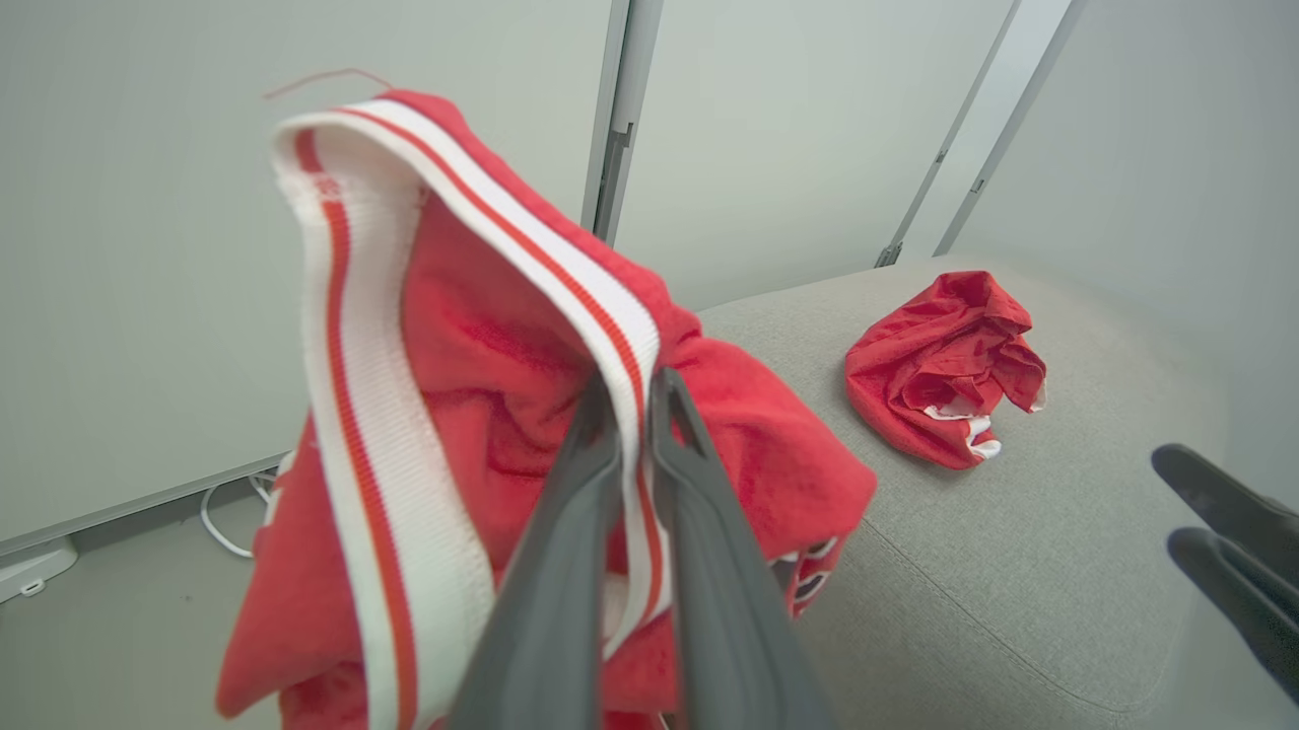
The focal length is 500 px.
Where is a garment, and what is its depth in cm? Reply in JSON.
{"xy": [939, 369], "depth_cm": 43.8}
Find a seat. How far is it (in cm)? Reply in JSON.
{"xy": [1015, 549], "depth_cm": 38.7}
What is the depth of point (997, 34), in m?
1.162
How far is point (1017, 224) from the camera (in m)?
1.244
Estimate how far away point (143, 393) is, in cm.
49.8
